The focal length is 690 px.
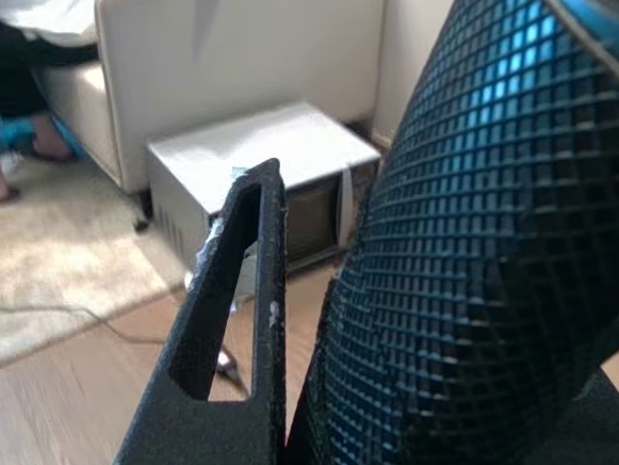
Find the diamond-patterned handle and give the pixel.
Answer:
(512,272)

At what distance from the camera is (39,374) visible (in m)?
1.506

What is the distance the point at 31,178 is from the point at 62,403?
0.916m

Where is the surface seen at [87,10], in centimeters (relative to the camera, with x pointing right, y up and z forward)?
(-53.4, 53.4, 162.2)

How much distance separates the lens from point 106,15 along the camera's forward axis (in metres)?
1.499

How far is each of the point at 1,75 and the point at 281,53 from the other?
798 millimetres

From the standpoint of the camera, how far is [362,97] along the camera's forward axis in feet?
6.731

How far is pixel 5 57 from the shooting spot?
1781 millimetres

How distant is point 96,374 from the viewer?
1.505m

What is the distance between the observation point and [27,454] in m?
1.349

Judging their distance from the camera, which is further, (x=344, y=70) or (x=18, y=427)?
(x=344, y=70)

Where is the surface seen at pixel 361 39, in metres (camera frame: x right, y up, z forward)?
(0.146, 0.545, 1.939)

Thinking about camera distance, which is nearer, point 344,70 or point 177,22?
point 177,22

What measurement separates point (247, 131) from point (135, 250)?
17.17 inches

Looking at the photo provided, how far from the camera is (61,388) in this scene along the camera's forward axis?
147.5cm

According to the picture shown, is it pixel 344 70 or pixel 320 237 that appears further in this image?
pixel 344 70

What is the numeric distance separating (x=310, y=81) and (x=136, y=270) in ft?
2.301

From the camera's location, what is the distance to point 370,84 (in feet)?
6.702
